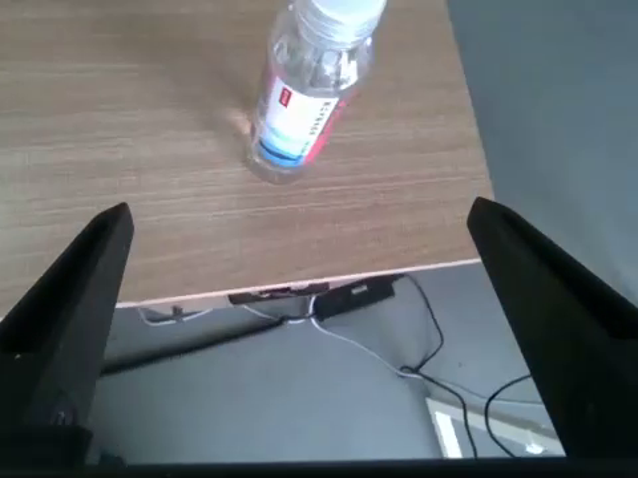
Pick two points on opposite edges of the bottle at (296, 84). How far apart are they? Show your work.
Physical size ≈ 5.6 cm
Endpoints: (264, 77), (351, 96)
Apparent size = √((351 - 264)² + (96 - 77)²) = 89 px
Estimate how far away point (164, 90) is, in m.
0.390
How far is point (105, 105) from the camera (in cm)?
37.8
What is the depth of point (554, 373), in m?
0.091
